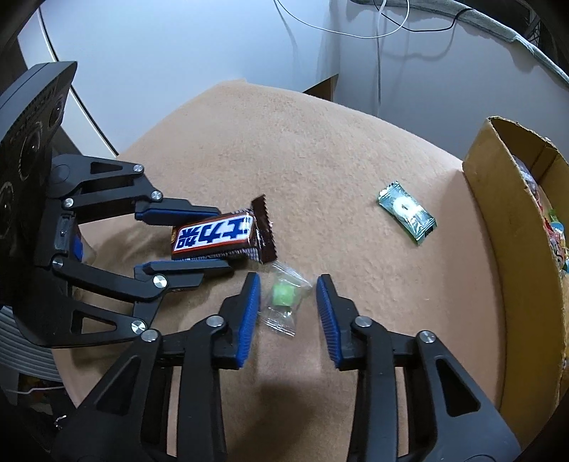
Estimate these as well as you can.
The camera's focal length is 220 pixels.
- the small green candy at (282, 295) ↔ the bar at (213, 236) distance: 5.4 cm.
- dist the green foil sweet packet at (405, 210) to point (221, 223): 12.2 cm.
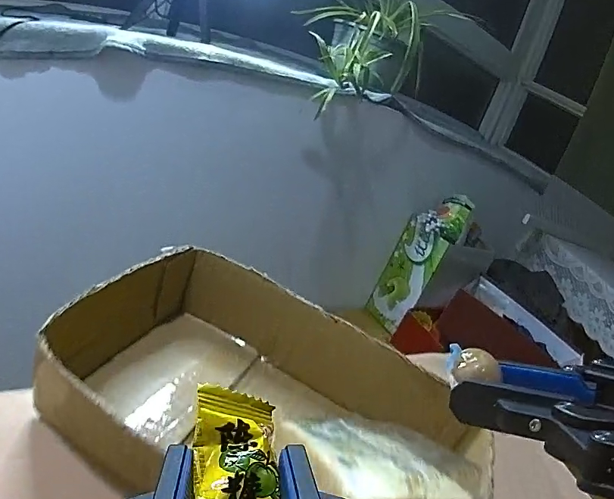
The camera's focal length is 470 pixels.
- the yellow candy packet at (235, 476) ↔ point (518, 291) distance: 109.4 cm.
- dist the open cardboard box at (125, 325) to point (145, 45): 39.8 cm.
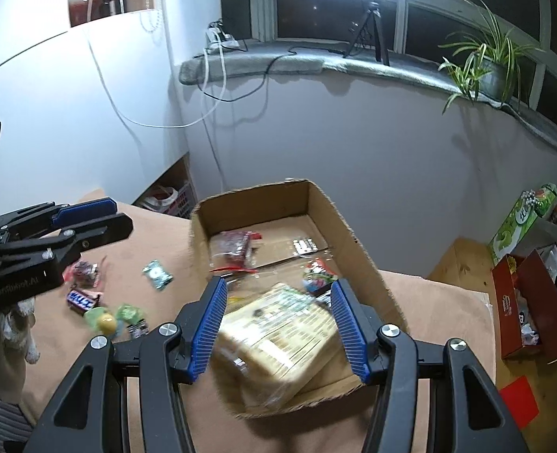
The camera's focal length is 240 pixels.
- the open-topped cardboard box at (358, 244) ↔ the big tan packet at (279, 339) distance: 13.4 cm.
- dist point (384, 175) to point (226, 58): 53.3 cm.
